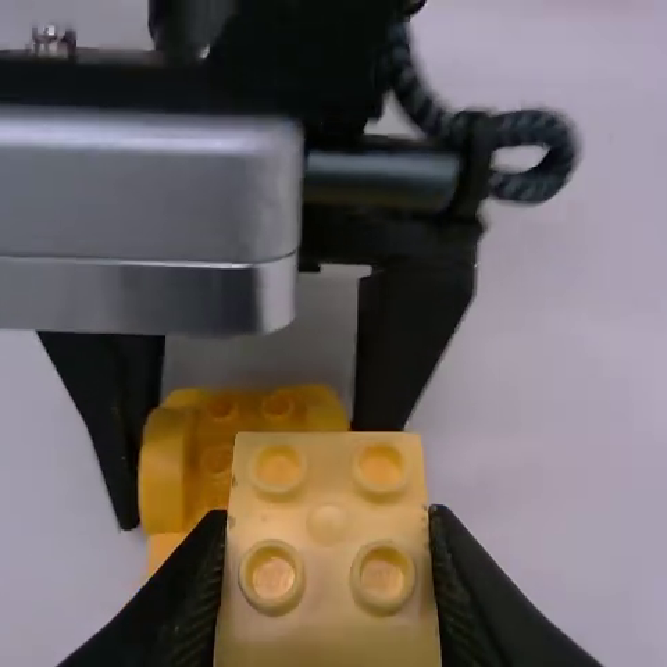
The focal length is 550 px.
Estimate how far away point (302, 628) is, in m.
0.08
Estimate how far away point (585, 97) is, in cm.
29.1
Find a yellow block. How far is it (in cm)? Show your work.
Location: (328, 569)
Opposite edges: (227, 549), (427, 549)
Apparent span = 427 - 227 = 200 px
Physical span ≈ 3.1 cm
Distance from the camera = focal length × physical span / apparent span = 550 × 3.1 / 200 = 8.5 cm
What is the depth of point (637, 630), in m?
0.16
